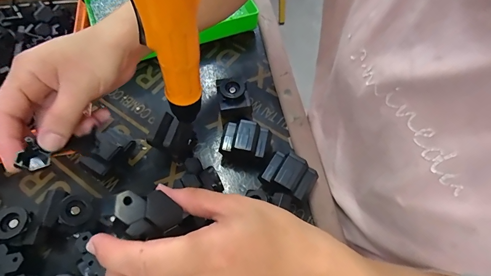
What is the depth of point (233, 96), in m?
0.39
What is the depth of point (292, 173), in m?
0.34
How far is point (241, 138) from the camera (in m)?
0.36
